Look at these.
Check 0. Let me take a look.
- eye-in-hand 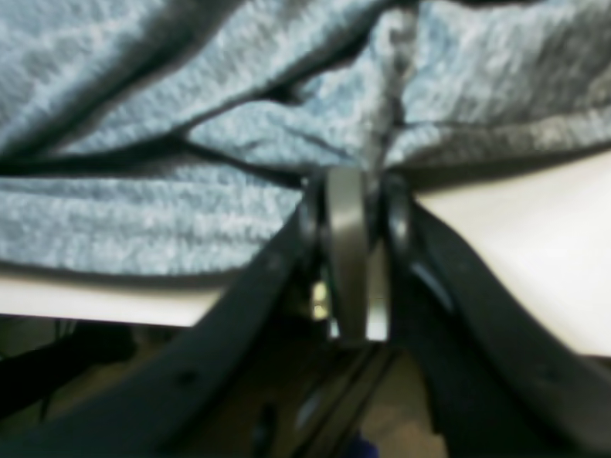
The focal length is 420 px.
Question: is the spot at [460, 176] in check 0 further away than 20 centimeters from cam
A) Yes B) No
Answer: B)

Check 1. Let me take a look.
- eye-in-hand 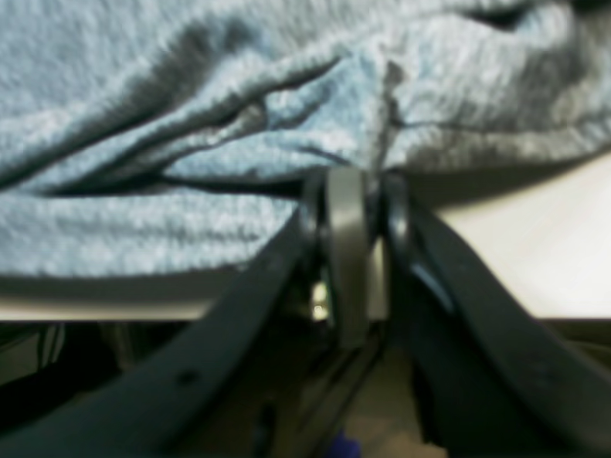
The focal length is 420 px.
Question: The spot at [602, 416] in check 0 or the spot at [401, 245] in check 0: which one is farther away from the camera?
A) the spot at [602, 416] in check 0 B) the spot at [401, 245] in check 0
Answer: B)

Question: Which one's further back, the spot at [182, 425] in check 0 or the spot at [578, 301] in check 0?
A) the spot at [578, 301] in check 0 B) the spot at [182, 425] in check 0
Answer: A)

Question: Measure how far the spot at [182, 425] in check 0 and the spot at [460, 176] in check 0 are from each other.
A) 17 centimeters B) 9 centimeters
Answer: B)

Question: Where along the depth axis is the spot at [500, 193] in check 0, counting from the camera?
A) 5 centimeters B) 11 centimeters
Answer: B)

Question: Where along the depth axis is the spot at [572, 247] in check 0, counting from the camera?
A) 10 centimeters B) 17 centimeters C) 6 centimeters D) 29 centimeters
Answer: A)

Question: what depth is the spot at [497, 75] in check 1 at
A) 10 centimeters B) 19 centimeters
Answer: A)

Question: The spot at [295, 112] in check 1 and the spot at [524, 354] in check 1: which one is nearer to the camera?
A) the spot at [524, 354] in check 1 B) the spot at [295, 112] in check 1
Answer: A)

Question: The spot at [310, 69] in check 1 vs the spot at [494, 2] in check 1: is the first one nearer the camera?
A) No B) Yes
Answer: A)

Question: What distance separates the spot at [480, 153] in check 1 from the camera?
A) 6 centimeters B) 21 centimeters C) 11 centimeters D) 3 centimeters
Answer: C)

